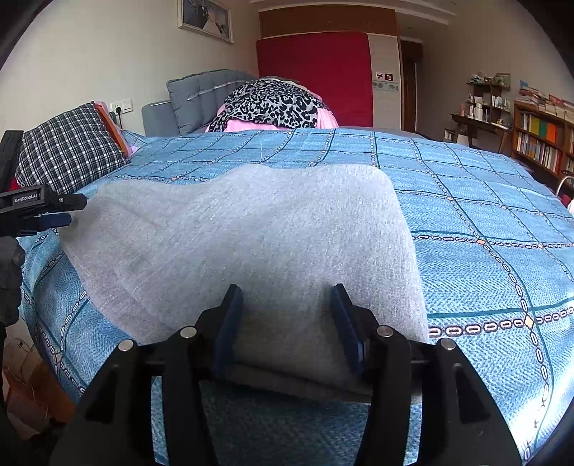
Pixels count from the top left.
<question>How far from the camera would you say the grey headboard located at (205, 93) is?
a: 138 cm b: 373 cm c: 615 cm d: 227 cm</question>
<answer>a</answer>
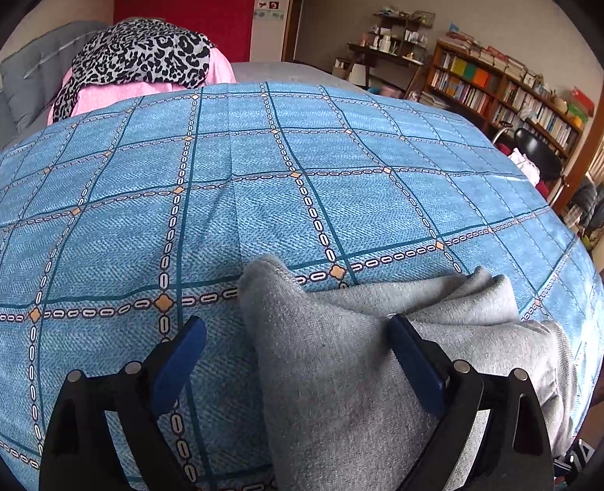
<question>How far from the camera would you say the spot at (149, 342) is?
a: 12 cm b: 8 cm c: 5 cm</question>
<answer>a</answer>
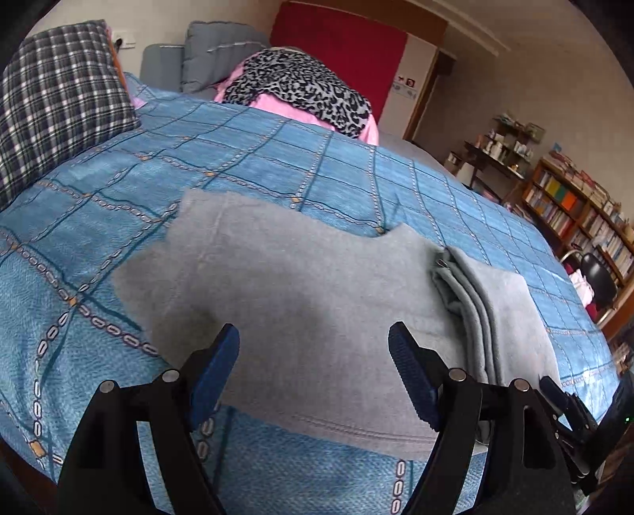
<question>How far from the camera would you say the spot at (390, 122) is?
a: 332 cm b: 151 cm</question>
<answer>a</answer>
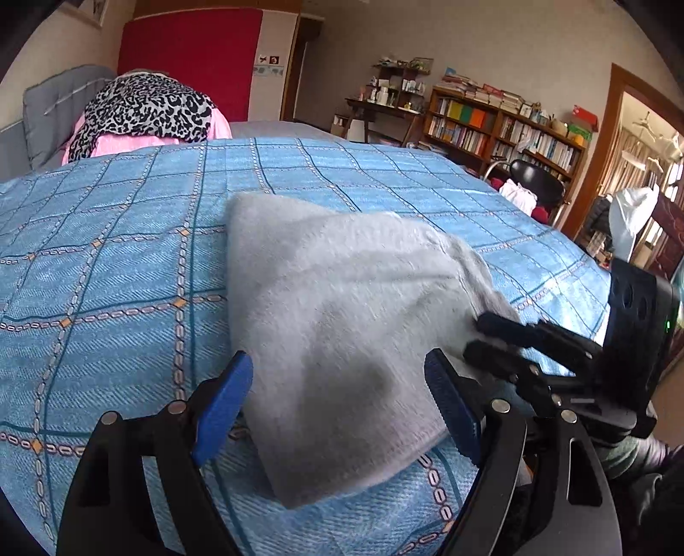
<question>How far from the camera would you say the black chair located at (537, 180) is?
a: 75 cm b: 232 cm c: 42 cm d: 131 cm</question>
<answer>d</answer>
